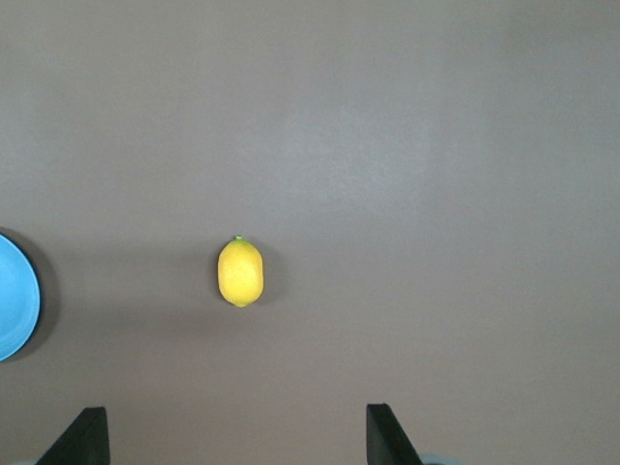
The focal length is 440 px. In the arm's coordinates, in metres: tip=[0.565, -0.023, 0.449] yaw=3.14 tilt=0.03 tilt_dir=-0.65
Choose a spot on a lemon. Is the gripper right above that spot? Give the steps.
Lemon: at (239, 272)
Spot straight below the gripper: (262, 266)
Offset right in the image ~ -0.029 m
Offset up in the image ~ -0.005 m
Image right, in the arm's axes = (cos(yaw), sin(yaw)) = (cos(3.14), sin(3.14)) = (-1.000, 0.002)
Image up, in the arm's axes = (-sin(yaw), cos(yaw)) = (-0.002, -1.000)
Move = offset right * image right + offset up * image up = -0.029 * (-1.000, 0.002) + (-0.005) * (-0.002, -1.000) = (0.029, 0.005) m
Target = tip + move = (0.565, -0.023) + (0.029, 0.005) = (0.594, -0.018) m
Length of the move = sqrt(0.029**2 + 0.005**2) = 0.029 m
Lined up (within 0.02 m)? 0.029 >= 0.02, so no
